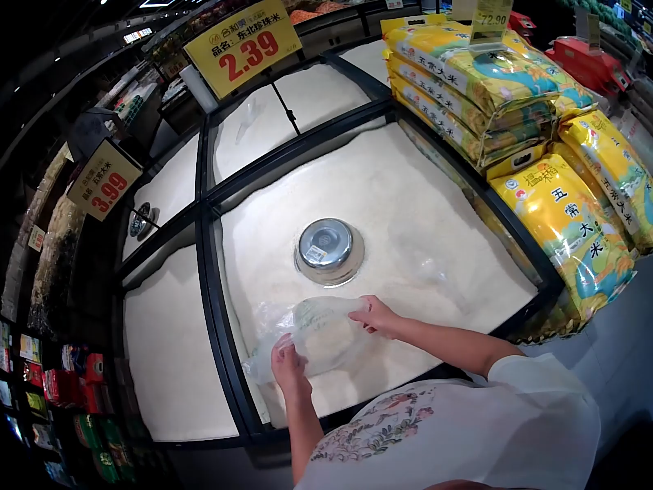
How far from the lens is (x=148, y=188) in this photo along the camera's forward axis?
1323 millimetres

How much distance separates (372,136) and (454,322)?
0.666m

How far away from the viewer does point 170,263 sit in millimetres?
969

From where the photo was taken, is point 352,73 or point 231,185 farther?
point 352,73

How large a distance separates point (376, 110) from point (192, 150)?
44.21 inches

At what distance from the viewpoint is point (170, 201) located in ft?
3.783

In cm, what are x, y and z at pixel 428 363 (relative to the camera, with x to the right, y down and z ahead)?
(22.4, 26.9, 48.9)

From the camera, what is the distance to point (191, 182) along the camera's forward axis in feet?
3.802

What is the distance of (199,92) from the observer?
1.139 meters

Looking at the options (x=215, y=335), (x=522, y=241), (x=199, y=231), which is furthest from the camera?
(x=199, y=231)

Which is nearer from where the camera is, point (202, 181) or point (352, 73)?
point (202, 181)

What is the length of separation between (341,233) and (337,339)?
0.271 metres

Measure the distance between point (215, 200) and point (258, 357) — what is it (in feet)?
1.821

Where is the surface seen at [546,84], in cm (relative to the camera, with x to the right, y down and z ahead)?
(52.5, -39.6, 33.5)

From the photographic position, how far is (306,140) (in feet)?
2.594

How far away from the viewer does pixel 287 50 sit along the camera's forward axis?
0.588 metres

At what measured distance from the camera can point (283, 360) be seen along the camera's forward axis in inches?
16.03

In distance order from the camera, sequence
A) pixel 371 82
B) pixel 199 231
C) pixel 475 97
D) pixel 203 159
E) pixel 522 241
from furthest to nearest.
pixel 203 159, pixel 371 82, pixel 199 231, pixel 522 241, pixel 475 97

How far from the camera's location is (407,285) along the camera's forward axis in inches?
23.47

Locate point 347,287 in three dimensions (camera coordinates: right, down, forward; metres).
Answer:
(0.054, 0.112, 0.652)

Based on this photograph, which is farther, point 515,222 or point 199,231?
point 199,231

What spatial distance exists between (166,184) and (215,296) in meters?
1.007

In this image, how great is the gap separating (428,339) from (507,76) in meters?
0.587
